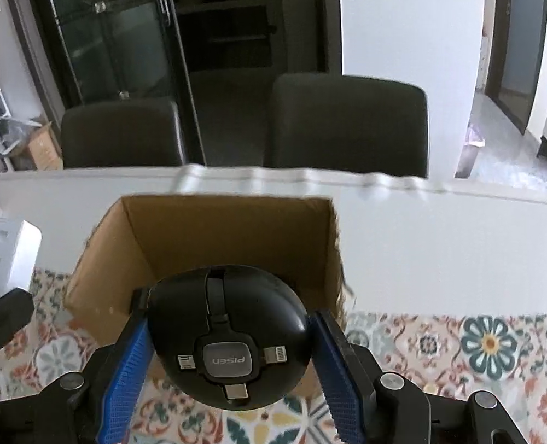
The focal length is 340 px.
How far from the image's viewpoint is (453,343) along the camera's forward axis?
0.357 meters

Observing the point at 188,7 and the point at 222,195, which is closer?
the point at 222,195

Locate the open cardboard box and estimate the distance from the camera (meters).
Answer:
(226, 231), 0.362 meters

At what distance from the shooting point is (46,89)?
1.448m

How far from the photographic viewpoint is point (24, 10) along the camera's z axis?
3.688ft

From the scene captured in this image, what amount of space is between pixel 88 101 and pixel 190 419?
72.83 inches

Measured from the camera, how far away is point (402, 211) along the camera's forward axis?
534 mm

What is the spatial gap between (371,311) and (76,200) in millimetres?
587

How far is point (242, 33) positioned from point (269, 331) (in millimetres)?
3391

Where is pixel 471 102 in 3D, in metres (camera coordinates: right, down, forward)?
(0.898, -0.526, 1.250)

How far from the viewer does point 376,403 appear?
7.0 cm

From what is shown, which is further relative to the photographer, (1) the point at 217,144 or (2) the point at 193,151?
(1) the point at 217,144

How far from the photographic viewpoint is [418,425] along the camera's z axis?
0.188ft

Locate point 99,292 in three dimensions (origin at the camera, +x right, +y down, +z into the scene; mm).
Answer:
(-175, 72, 304)

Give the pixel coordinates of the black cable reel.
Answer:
(229, 337)

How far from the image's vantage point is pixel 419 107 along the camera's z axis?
2.232ft

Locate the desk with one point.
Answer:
(445,247)

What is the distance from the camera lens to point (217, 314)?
0.101 metres

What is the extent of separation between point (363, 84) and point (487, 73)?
3.196m
